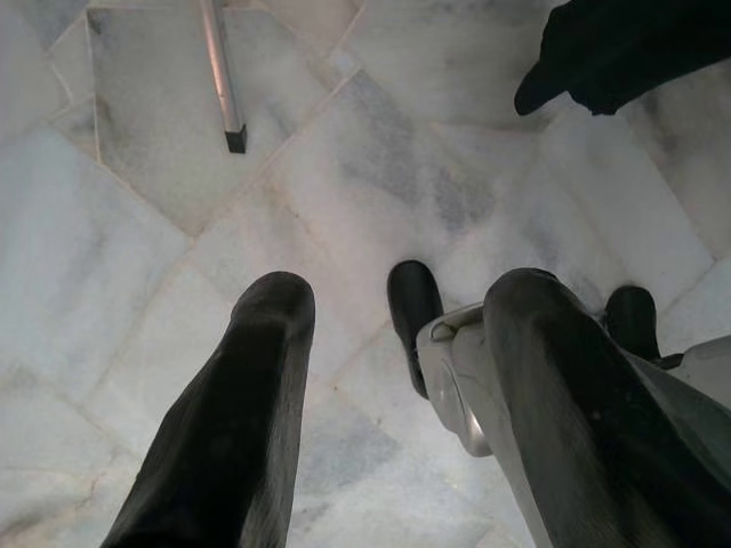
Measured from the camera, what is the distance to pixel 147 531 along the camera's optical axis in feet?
0.199

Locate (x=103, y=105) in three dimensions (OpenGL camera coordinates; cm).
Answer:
(-35.6, 22.6, -60.9)

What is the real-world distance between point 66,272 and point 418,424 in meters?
0.528

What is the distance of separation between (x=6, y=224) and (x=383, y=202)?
0.514 m

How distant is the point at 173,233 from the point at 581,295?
0.570 meters

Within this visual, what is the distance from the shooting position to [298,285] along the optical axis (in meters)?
0.094

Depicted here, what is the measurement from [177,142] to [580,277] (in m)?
0.582

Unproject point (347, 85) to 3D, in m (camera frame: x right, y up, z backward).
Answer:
(-0.027, 0.255, -0.615)

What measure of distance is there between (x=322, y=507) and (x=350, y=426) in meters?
0.124

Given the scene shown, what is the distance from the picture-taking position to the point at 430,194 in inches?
24.60

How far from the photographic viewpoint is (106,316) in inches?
24.58

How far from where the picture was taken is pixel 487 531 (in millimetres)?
654

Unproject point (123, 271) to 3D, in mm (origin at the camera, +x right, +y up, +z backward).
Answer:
(-334, 4, -621)

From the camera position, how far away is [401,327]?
61.1 centimetres

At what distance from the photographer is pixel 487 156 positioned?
2.047 ft

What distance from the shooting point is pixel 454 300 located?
63.2 cm

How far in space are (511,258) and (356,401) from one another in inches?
11.44

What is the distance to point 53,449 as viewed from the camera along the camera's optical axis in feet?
2.075
